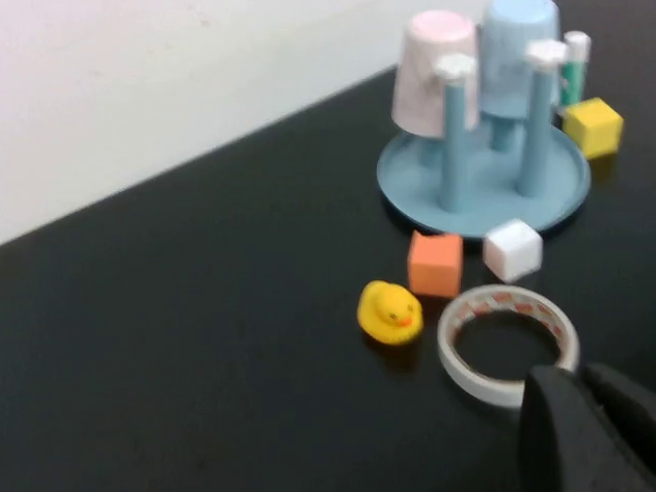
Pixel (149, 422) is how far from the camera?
0.441 meters.
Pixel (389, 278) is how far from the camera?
0.518 meters.
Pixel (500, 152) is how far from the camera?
0.627 meters.
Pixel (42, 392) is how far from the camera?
0.468 meters.
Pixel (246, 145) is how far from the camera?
0.680 meters.
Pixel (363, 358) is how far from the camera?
0.462 meters.
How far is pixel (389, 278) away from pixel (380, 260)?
0.023 meters.
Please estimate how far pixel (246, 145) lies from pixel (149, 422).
0.334 meters.
